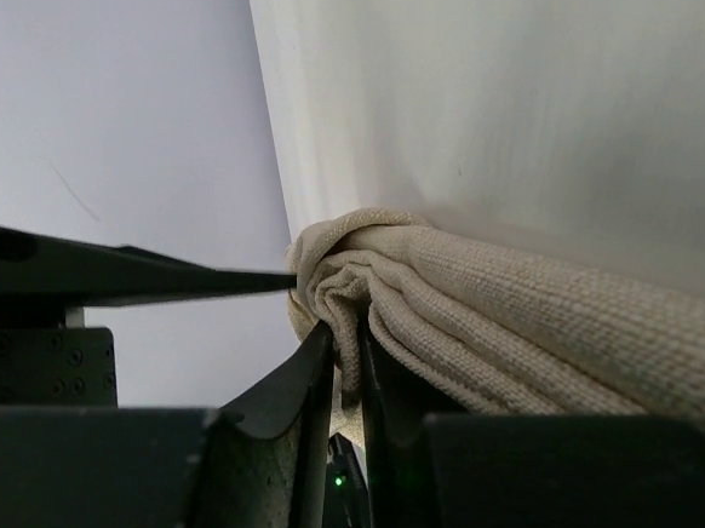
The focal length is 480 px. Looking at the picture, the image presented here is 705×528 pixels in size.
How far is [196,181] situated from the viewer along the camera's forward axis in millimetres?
541

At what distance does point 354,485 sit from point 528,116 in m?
0.378

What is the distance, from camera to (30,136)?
46.9cm

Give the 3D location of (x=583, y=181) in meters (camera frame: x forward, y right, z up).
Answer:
(0.060, 0.029, 0.010)

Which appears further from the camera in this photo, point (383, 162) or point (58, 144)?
point (58, 144)

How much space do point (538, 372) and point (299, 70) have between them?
0.741 feet

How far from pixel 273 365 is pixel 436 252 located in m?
0.665

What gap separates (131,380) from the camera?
2.173 feet

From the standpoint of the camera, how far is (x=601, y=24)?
52 mm

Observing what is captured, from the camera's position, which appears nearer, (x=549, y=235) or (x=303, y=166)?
(x=549, y=235)

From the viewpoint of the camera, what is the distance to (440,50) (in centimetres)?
9.0

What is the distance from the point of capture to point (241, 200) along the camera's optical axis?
56.8 centimetres

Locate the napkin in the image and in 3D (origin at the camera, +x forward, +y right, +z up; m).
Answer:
(483,308), at (0.081, 0.022, -0.008)

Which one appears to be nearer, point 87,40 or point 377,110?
point 377,110

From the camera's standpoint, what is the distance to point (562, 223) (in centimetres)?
6.5

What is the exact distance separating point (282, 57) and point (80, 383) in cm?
23.0

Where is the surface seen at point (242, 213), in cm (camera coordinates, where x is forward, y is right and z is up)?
(57.7, -13.3, 6.1)

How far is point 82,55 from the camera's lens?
446mm
